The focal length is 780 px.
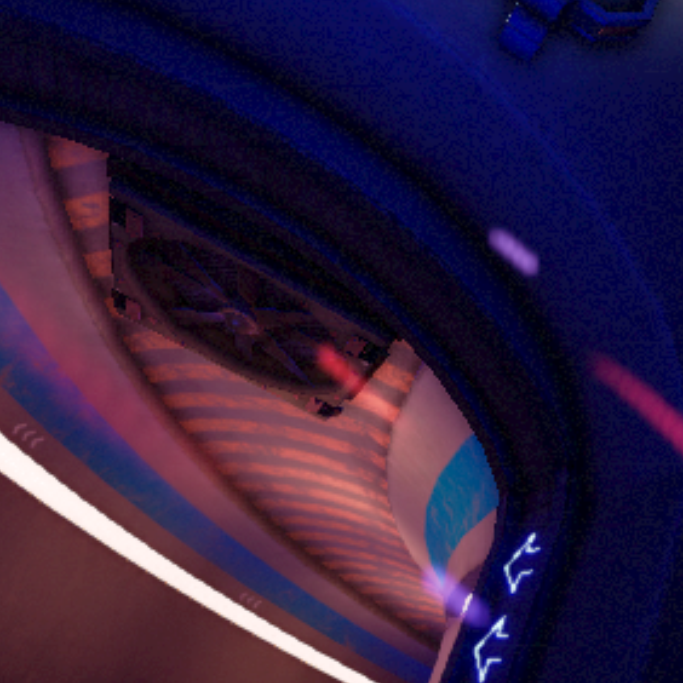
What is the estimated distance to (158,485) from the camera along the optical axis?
98.9 feet

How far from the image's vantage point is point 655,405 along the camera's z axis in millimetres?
9357

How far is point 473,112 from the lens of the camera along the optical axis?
410 inches

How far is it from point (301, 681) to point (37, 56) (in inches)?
1401

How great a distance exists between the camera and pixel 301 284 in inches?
572

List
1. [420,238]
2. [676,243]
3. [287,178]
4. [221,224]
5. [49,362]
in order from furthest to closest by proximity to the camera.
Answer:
1. [49,362]
2. [221,224]
3. [287,178]
4. [420,238]
5. [676,243]

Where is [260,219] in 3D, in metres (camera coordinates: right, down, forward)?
(-1.24, -2.04, 13.94)

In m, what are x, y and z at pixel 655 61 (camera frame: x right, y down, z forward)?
(4.55, -4.02, 10.81)

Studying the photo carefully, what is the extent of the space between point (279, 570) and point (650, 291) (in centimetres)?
3044

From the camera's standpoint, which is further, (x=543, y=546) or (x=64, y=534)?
(x=64, y=534)

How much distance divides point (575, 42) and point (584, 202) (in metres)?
2.42

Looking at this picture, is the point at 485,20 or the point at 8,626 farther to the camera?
the point at 8,626

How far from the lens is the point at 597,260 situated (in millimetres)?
9962

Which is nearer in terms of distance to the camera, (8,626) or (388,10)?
(388,10)

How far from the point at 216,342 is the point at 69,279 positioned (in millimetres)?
3447

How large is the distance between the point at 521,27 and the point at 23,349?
16.6 meters

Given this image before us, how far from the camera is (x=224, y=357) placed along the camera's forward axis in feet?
63.3

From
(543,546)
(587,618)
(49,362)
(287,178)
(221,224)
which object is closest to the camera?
(587,618)

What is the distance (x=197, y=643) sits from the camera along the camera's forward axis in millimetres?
35731

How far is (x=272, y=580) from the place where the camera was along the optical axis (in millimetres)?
37351

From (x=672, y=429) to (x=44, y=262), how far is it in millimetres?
14370

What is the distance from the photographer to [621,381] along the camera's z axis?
1010 centimetres

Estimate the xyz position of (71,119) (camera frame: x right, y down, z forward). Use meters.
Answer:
(-4.06, -3.43, 13.61)
